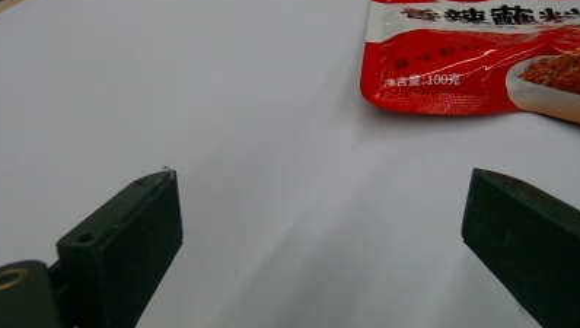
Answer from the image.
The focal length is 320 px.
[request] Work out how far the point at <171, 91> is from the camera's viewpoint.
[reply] around 21.5cm
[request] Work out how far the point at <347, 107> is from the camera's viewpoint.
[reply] around 18.8cm
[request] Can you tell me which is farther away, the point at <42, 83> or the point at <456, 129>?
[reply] the point at <42, 83>
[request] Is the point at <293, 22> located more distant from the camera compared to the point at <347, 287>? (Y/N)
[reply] Y
